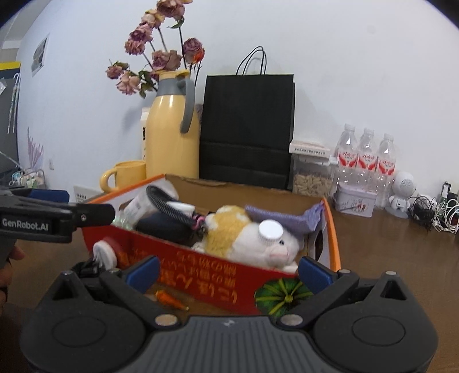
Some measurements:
Question: I'm wondering how far the purple cloth at x=281, y=219 is from the yellow-white plush toy at x=244, y=235.
Options: 4.9 cm | 6.9 cm | 9.7 cm
Answer: 4.9 cm

Question: For a 4 cm opening, is the white cap narrow enough?
Options: Yes | No
Answer: Yes

Question: Roughly how far is the ribbed black hose at x=169, y=209 from the white cap at x=270, y=230 in the actual scene?
Options: 18.1 cm | 8.0 cm | 12.1 cm
Answer: 12.1 cm

